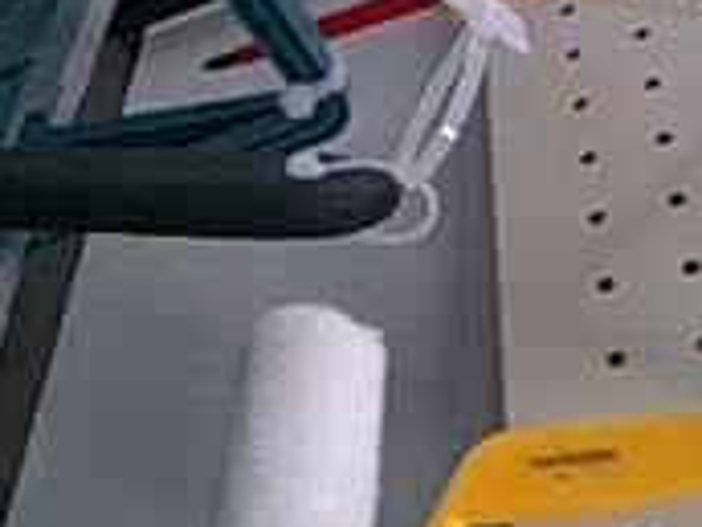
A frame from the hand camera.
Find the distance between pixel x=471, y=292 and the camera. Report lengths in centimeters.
37.3 cm
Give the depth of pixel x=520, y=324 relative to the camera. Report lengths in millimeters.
321 mm
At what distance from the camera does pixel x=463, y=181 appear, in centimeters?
40.6 cm
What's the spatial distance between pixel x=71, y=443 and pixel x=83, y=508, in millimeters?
37 mm
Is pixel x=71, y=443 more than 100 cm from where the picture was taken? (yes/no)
No
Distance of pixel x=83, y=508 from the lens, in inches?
16.3 in
